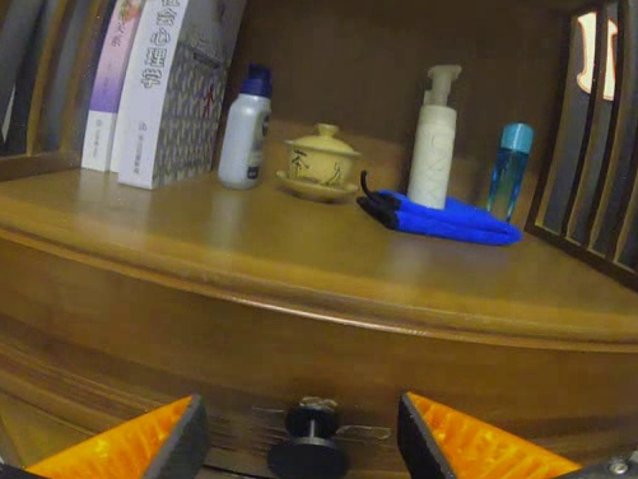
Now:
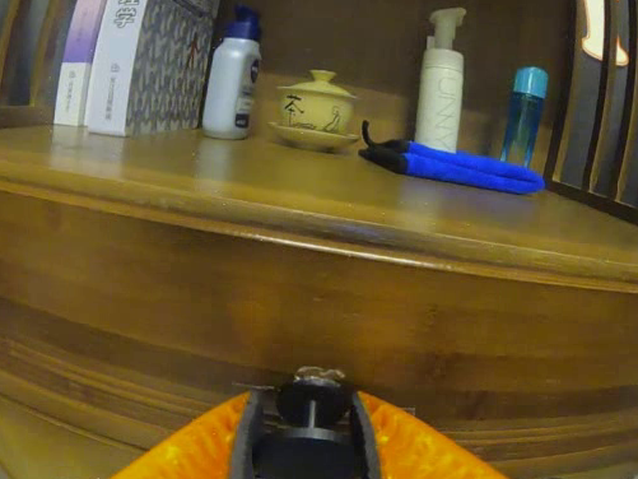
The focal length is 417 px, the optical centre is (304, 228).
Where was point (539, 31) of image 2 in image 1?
[532, 76]
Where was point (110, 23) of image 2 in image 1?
[136, 80]
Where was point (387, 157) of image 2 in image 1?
[381, 212]
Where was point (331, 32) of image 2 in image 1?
[338, 76]
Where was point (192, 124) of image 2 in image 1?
[207, 169]
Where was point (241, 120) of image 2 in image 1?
[252, 172]
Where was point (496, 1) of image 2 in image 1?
[493, 49]
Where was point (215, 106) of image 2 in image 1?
[230, 161]
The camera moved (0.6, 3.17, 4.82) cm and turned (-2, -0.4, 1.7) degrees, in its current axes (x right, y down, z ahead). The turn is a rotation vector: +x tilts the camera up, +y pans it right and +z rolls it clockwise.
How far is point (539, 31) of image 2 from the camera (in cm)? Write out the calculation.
Same point in image 1: (532, 76)
Lens distortion: too large to triangulate
Depth ≈ 41.2 cm
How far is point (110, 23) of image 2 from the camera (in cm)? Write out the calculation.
Same point in image 1: (136, 80)
Lens distortion: too large to triangulate
Depth ≈ 25.0 cm
